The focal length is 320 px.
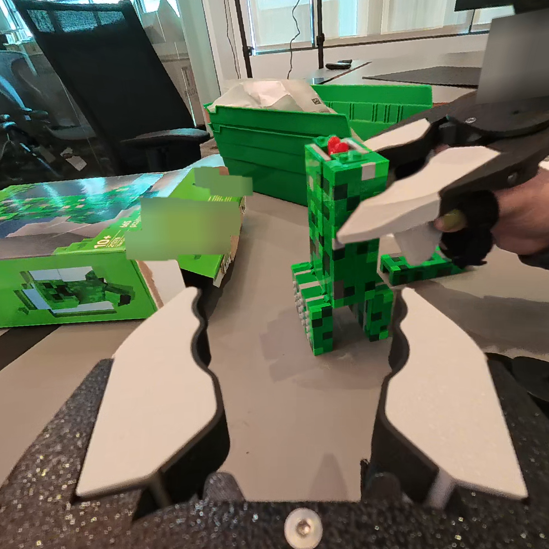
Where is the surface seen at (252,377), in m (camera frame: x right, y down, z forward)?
(-0.016, 0.083, 0.240)

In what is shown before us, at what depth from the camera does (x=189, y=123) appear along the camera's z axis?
4.400 ft

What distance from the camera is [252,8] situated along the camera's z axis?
3805mm

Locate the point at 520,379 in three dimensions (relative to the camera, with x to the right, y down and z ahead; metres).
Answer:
(0.163, 0.070, 0.186)

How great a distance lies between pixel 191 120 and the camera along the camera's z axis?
135.0cm

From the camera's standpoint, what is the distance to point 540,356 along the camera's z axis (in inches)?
8.52

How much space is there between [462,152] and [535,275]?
0.682 feet

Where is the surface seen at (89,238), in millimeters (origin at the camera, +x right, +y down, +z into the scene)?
(-158, -26, 297)

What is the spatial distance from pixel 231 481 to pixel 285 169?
0.47m

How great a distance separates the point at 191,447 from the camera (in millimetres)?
63

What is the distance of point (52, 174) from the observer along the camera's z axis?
3.14 m

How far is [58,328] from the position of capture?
32.4 cm

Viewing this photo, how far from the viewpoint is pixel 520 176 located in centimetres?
16.0

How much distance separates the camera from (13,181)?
256.1 cm

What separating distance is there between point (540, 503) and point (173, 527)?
0.208 ft
